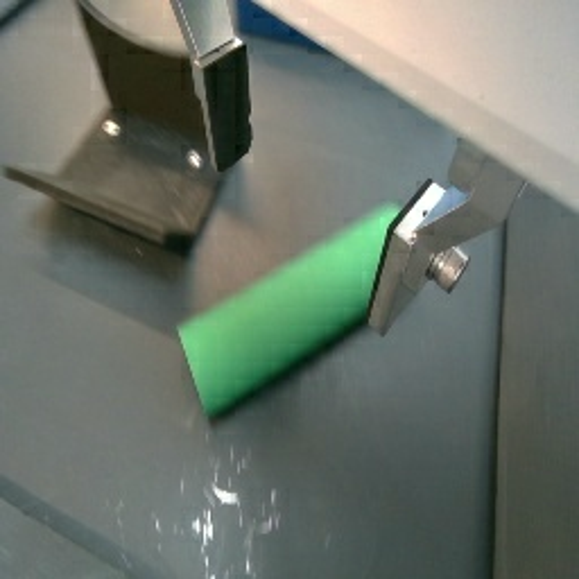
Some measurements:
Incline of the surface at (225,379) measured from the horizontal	40°
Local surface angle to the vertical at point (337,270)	87°
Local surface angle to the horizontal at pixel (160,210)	1°
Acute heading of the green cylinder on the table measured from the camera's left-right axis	29°
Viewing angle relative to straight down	33°
